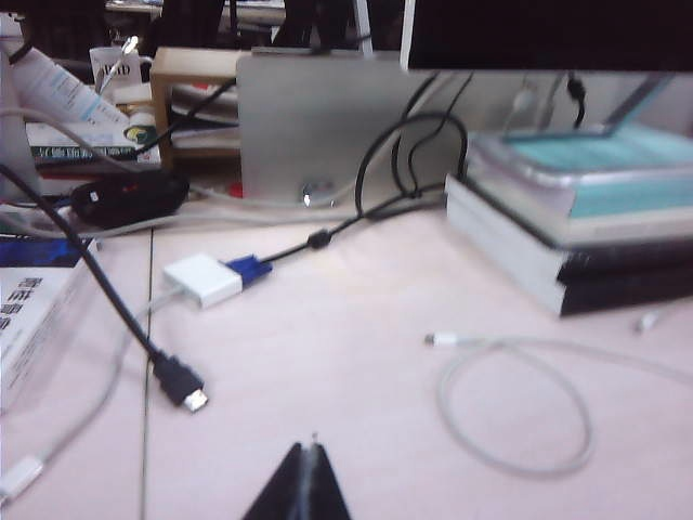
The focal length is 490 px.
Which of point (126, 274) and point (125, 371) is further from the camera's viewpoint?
point (126, 274)

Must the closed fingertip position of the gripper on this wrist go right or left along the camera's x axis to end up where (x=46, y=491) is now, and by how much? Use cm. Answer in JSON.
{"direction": "left", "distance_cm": 14.9}

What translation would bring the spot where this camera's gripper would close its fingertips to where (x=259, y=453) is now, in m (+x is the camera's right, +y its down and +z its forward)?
(-0.045, 0.071, 0.185)

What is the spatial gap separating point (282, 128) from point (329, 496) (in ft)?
1.65

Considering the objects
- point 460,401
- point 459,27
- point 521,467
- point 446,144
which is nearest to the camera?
point 521,467

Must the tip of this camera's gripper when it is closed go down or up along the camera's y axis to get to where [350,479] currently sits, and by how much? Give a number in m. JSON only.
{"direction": "down", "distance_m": 0.081}

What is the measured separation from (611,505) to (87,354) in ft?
1.11

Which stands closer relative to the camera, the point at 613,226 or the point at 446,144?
the point at 613,226

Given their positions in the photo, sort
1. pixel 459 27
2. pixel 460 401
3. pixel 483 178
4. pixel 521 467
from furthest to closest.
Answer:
pixel 483 178
pixel 459 27
pixel 460 401
pixel 521 467

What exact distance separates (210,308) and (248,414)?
12.0cm

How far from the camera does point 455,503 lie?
10.27 inches

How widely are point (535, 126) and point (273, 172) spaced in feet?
1.02

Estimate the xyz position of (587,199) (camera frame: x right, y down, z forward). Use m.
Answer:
(0.196, -0.052, 0.418)

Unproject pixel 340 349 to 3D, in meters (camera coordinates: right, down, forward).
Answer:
(-0.011, 0.065, 0.364)

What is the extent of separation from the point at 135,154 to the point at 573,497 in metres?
0.52

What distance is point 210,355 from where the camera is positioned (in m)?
0.35

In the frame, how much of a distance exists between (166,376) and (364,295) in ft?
0.59

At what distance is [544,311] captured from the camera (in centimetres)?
42.6

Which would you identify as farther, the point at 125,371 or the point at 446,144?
the point at 446,144

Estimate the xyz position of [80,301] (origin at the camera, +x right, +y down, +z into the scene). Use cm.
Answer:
(-21.9, 3.2, 39.4)

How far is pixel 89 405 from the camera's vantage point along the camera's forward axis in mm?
302

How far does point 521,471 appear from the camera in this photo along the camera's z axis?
281 mm

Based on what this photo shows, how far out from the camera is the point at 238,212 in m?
0.56

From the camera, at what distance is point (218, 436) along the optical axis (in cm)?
28.9

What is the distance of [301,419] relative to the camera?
0.30 metres

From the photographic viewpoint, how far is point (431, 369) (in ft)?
1.15

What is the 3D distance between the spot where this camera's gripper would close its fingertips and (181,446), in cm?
21.6
